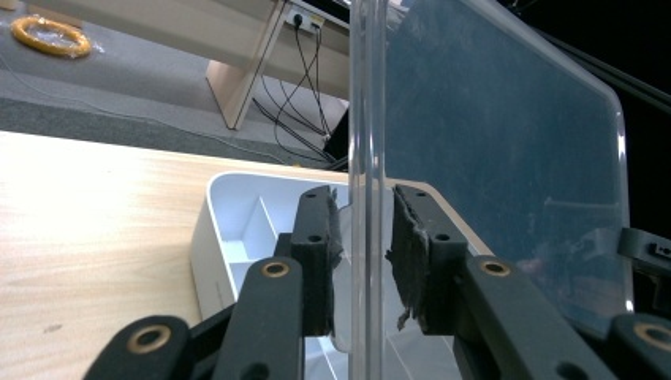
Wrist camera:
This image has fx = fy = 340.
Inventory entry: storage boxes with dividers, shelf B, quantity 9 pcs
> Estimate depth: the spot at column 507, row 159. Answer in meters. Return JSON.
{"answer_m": 0.20}
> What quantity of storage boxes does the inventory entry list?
9 pcs
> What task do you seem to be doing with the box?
Handling the box's clear lid
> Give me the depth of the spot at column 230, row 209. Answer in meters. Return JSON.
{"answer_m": 0.32}
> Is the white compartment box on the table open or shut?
The white box is open.
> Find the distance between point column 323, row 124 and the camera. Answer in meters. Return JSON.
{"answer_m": 2.12}
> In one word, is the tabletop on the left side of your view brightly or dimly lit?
Brightly
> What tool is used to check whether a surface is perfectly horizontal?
A spirit level
